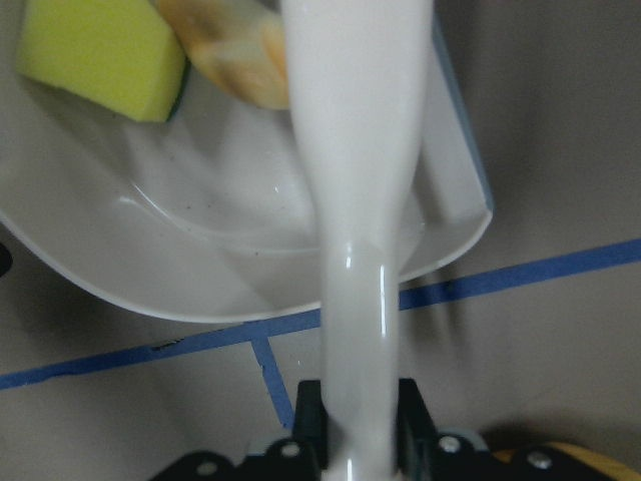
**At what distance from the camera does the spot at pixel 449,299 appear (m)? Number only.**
0.218

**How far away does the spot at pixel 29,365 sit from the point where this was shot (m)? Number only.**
0.279

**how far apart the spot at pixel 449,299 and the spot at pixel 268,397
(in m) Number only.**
0.113

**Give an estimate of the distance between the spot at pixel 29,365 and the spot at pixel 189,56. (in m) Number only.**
0.217

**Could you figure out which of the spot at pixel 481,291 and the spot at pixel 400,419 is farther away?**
spot at pixel 481,291

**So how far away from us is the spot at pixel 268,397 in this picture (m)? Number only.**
0.254

